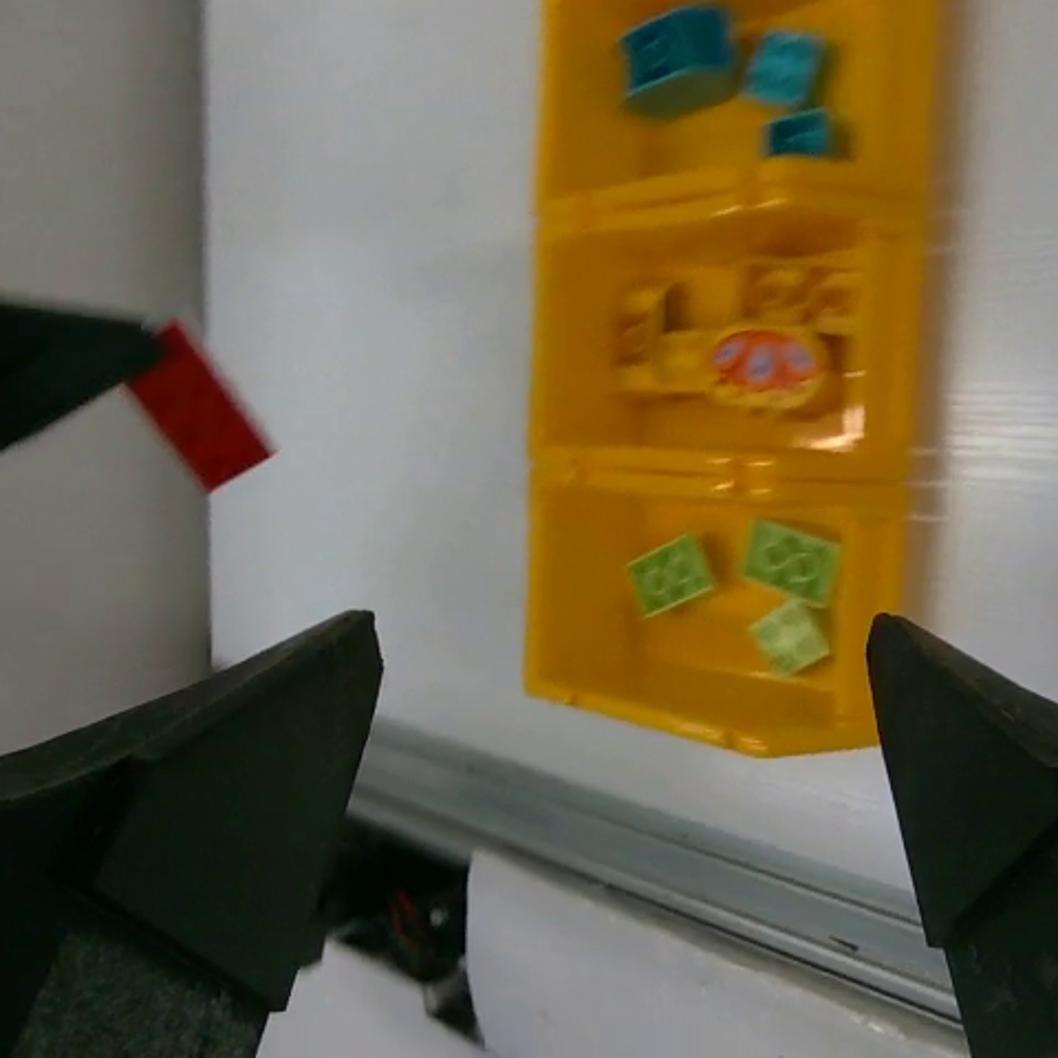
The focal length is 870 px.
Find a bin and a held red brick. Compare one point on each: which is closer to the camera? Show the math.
Bin: at (571, 331), depth ≈ 44.1 cm
Held red brick: at (197, 402), depth ≈ 32.6 cm
Depths: 32.6 < 44.1
Closer to the camera: held red brick
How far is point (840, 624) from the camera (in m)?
0.384
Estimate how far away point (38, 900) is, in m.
0.068
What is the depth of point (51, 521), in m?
0.714
